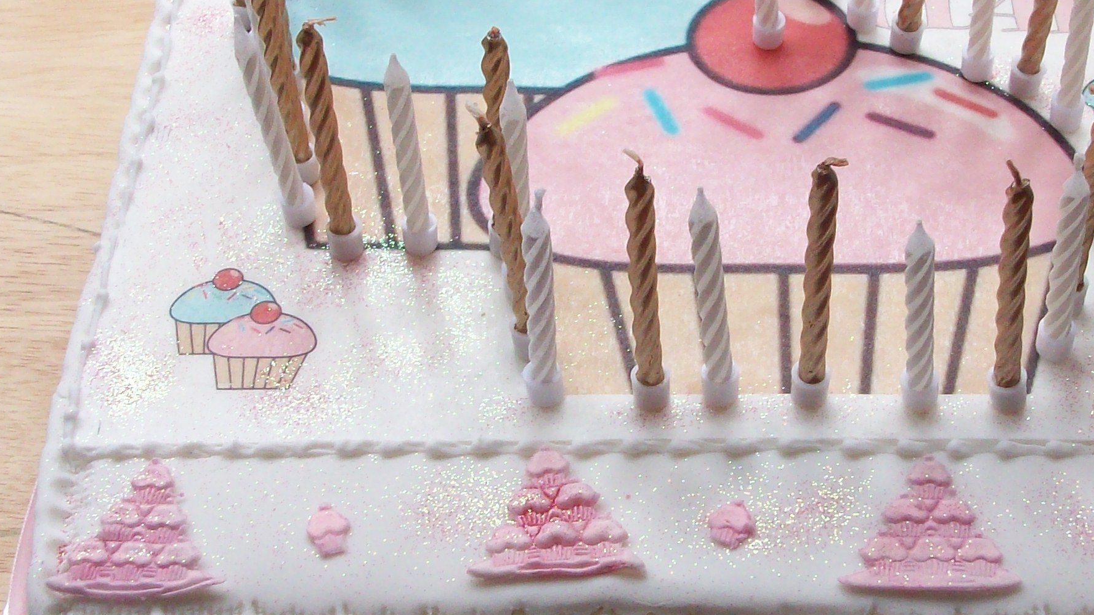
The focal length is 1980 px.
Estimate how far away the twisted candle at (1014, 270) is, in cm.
41.1
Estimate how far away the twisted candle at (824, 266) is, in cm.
41.0
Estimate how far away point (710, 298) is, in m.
0.41
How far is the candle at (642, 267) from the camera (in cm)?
41.0
